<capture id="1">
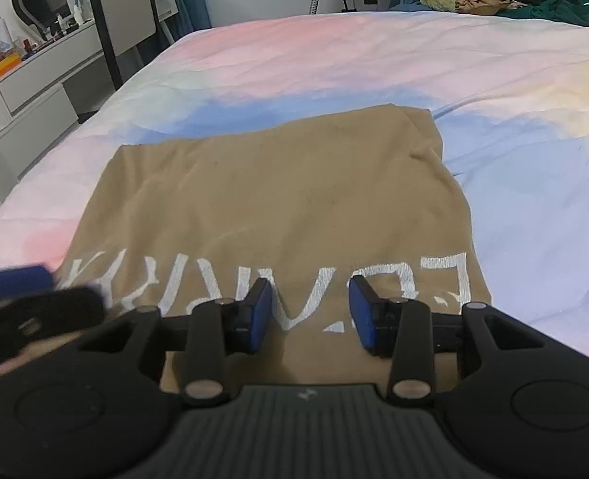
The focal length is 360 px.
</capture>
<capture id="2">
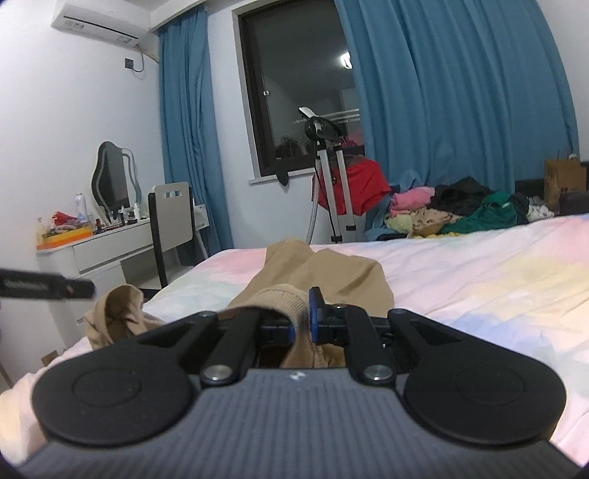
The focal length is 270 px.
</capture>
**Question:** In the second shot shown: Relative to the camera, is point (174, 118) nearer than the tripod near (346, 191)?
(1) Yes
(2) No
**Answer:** 2

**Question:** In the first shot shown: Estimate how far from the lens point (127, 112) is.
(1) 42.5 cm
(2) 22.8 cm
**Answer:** 1

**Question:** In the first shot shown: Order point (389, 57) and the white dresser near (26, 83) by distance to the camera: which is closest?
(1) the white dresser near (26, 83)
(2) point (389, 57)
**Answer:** 2

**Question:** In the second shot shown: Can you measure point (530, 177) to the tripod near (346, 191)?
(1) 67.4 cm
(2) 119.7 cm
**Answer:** 2

